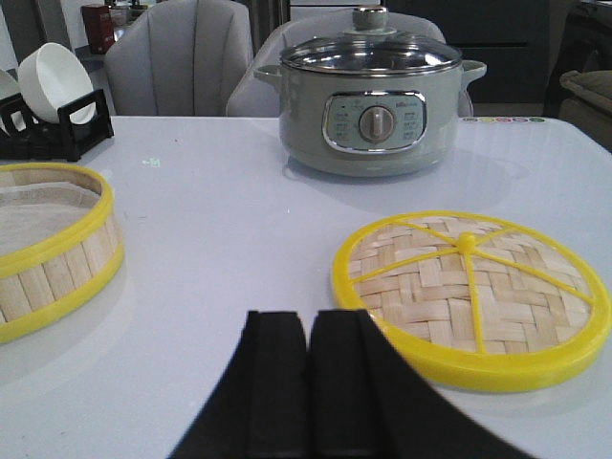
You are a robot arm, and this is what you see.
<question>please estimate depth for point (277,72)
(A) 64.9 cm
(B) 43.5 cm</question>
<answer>A</answer>
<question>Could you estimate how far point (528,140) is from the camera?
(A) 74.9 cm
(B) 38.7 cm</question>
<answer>A</answer>
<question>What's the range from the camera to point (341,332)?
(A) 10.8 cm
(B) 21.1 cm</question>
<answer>A</answer>
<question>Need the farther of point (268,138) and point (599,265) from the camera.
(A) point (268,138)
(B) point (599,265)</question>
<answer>A</answer>
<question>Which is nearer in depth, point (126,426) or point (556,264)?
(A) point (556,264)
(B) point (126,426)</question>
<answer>B</answer>
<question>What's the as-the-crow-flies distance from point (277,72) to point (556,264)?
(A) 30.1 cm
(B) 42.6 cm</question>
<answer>B</answer>
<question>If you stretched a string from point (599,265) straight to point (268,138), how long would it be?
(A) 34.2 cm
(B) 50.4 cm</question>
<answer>B</answer>
